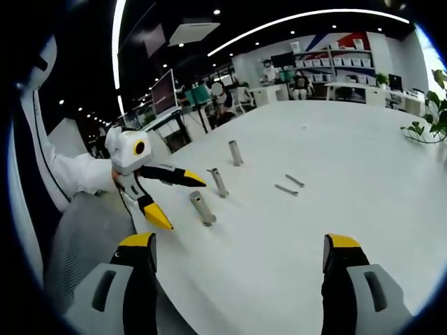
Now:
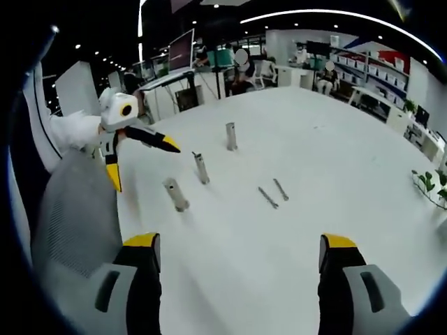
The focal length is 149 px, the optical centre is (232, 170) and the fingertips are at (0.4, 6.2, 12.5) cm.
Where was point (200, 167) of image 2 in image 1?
[217, 182]
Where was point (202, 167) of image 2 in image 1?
[220, 180]
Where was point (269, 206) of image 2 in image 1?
[289, 196]
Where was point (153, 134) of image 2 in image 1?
[172, 170]
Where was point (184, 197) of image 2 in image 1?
[210, 211]
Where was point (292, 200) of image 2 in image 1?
[307, 186]
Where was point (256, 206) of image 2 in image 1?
[278, 200]
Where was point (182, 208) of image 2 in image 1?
[210, 222]
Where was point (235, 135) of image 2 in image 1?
[238, 151]
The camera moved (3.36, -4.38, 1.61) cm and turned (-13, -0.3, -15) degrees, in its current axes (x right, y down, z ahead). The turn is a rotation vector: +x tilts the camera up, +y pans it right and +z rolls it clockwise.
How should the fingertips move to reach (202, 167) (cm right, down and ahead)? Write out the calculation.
Same point in image 1: (220, 180)
Lens distortion: small
Corrected for the turn = (220, 180) rotated by (13, 0.3, 15) degrees = (223, 143)
Disparity in y = 143 - 167 = -24 px
Pixels from centre = 143 - 170 = -27 px
Depth = (focal length × move down - pixels from centre × move ahead) / disparity = (149 × (-4.38) - (-27) × 1.61) / (-24) = (-652.62 - (-43.47)) / (-24) = -609.15 / (-24) = 25.4 cm
Right of the camera = (x - centre x) × depth / focal length = (202 - 232) × 25.4 / 149 = -5.1 cm
Down from the camera = (y - centre y) × depth / focal length = (167 - 170) × 25.4 / 149 = -0.5 cm
From the fingertips = (right, down, depth) - fingertips = (-5.1, -0.5, 25.4) - (0.4, 6.2, 12.5) = (-5.5, -6.7, 12.9) cm
Between the fingers? no
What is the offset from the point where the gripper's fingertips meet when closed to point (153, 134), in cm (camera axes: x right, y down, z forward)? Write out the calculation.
Same point in image 1: (172, 170)
Lens distortion: too large to triangulate
Depth by eye ≈ 27.5 cm
Right of the camera ≈ -16.7 cm
Down from the camera ≈ -7.7 cm
From the fingertips = (right, down, depth) - fingertips = (-16.7, -7.7, 27.5) - (0.4, 6.2, 12.5) = (-17.1, -13.9, 15.0) cm
Between the fingers? no
